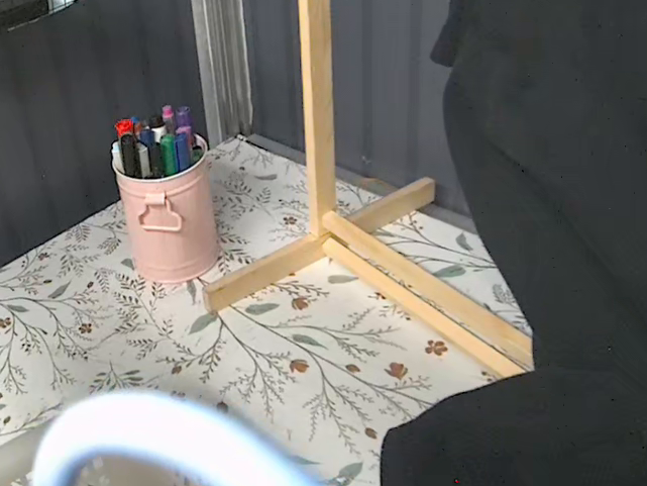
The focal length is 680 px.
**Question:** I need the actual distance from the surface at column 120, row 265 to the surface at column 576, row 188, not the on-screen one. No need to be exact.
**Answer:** ~17 inches

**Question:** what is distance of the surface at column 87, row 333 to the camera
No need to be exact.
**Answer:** ~24 inches

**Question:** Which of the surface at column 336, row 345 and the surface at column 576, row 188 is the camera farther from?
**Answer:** the surface at column 336, row 345

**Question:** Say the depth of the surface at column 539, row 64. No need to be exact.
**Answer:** ~17 inches

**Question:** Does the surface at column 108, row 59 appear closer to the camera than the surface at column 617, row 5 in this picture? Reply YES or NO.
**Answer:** NO

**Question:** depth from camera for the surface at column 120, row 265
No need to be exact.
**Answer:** ~27 inches

